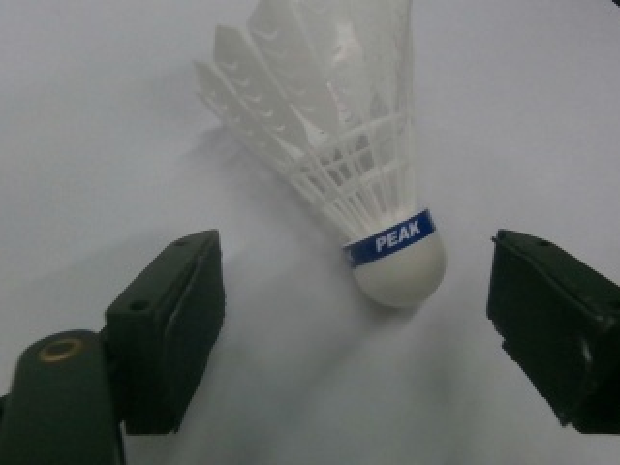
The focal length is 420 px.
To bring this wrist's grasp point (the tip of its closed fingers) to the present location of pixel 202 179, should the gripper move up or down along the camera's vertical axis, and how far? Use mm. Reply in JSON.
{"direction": "up", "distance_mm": 24}

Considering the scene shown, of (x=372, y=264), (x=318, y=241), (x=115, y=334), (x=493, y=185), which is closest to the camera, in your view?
(x=115, y=334)

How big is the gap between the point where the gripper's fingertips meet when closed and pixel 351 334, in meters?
0.02

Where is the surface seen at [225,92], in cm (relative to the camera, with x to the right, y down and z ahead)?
(-2.0, -3.4, 10.2)

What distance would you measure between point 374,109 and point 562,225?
101 mm

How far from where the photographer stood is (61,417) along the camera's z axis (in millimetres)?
50

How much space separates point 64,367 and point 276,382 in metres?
0.06

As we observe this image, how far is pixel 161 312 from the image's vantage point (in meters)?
0.06

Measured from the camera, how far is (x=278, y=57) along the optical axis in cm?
9.4

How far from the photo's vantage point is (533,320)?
0.259 feet

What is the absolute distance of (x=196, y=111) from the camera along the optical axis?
137mm

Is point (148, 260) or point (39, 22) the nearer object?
point (148, 260)

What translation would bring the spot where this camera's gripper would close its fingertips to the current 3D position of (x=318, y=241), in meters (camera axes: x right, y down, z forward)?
(-0.009, -0.005, 0.015)

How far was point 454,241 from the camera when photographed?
0.14 meters

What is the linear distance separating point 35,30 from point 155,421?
5.18 inches

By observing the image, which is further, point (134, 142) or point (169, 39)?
point (169, 39)

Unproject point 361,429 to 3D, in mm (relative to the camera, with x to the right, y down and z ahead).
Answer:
(13, 51, 108)

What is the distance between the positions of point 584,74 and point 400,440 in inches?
7.87

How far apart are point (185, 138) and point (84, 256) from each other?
46 millimetres

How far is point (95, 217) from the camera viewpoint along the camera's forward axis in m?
0.11

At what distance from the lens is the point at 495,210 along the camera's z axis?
15.2cm

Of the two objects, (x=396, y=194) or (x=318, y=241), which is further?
(x=318, y=241)

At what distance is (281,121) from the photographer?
0.332 feet

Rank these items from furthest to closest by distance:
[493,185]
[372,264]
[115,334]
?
[493,185] → [372,264] → [115,334]

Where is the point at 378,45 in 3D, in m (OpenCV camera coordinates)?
(0.016, -0.044, 0.099)

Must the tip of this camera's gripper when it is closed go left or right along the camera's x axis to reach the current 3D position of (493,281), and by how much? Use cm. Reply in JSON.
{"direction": "right", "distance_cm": 2.9}

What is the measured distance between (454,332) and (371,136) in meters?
0.07
